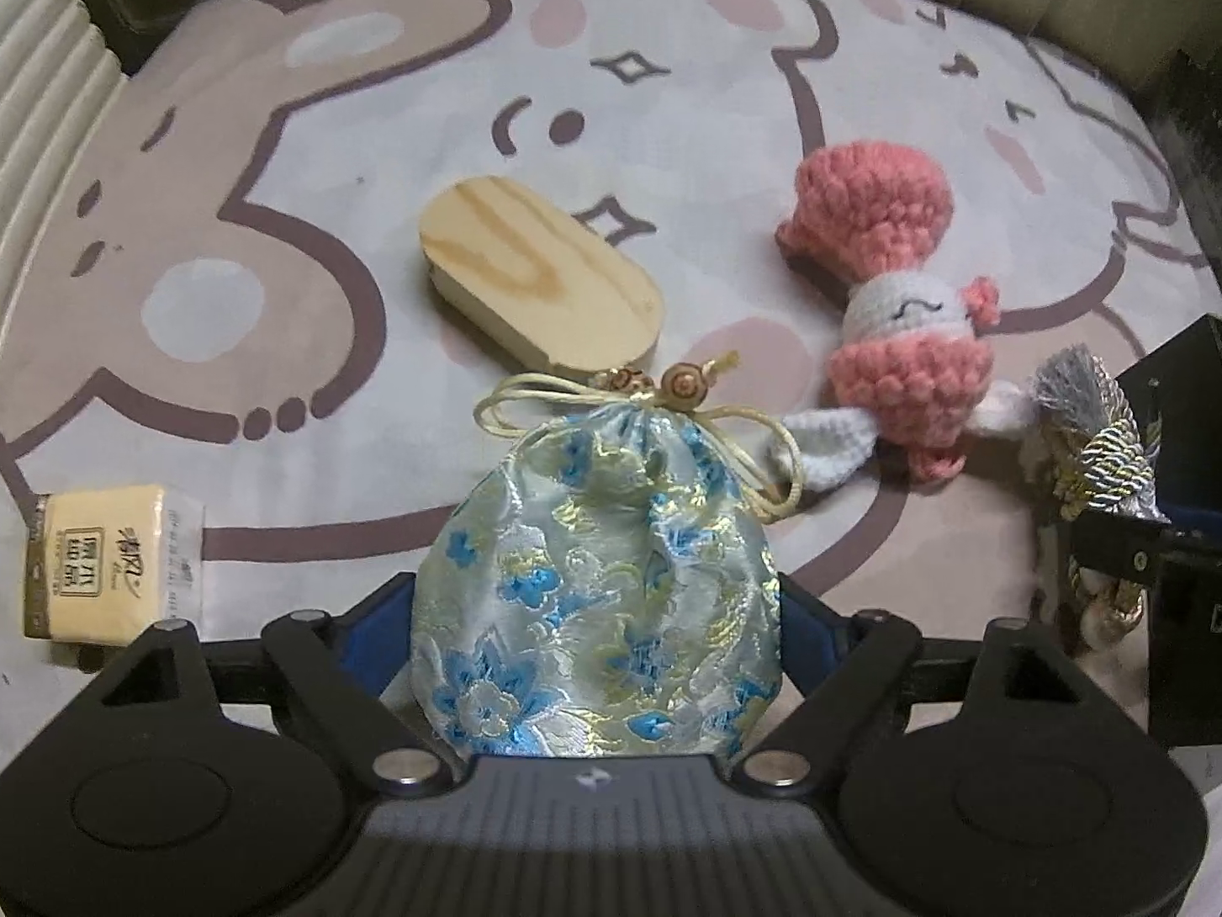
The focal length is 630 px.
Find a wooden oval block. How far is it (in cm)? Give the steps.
Location: (538, 287)
Opposite edges: (493, 341), (583, 225)
Size in pixels = √((583 − 493)² + (341 − 225)²) = 147 px
Actual size ≈ 4.8 cm
Depth = focal length × actual size / size in pixels = 630 × 4.8 / 147 = 20.6 cm
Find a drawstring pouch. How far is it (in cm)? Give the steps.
Location: (593, 580)
Opposite edges: (419, 576), (778, 579)
Size in pixels = √((778 − 419)² + (579 − 576)²) = 359 px
Actual size ≈ 8.0 cm
Depth = focal length × actual size / size in pixels = 630 × 8.0 / 359 = 14.0 cm
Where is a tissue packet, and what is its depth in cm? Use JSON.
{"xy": [110, 564], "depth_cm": 15.3}
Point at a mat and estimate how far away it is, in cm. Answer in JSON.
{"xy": [677, 34], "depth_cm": 26.6}
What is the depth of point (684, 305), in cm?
21.6
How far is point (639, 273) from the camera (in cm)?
19.4
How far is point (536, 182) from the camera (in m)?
0.231
